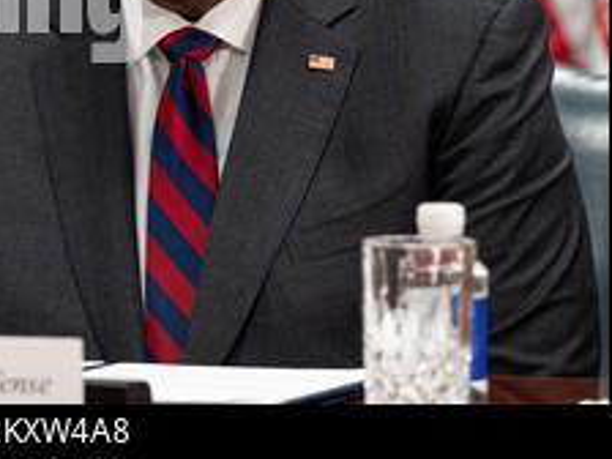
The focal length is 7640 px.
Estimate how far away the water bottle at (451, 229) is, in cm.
438.6
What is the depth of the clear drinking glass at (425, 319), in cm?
437.3
